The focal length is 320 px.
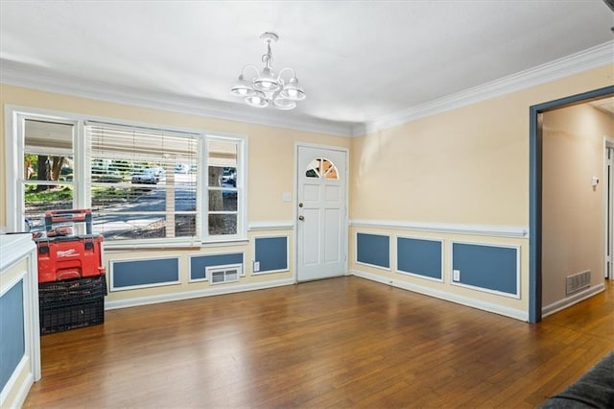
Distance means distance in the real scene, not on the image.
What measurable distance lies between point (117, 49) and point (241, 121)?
1.86m

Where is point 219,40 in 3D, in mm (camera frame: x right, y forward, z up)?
(-696, 2557, 1296)

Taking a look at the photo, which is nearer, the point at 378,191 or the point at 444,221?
the point at 444,221

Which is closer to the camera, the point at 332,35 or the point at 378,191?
the point at 332,35

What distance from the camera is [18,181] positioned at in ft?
10.5

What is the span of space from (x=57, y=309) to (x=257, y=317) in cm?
183

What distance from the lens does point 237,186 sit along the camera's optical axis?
4488 mm

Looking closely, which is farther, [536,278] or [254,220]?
[254,220]

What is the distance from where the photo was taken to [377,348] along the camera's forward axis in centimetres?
263

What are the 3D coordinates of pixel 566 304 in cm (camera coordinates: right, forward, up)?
(294, 366, -114)

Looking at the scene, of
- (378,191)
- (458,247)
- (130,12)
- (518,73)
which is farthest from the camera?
(378,191)

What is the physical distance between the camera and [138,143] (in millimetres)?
3836

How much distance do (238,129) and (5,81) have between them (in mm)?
2378

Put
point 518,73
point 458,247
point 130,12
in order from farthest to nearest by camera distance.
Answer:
point 458,247, point 518,73, point 130,12

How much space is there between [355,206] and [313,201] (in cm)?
78

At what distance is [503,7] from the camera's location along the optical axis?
6.93 feet

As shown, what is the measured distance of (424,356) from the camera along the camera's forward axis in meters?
2.51

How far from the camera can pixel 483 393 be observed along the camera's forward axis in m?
2.03

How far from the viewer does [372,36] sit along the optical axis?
2.47 metres

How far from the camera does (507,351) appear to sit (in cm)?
257

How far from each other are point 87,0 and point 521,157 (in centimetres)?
388

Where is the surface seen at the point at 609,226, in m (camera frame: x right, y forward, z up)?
(4.50, 4.79, -0.32)

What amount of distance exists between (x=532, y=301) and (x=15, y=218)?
5176 mm
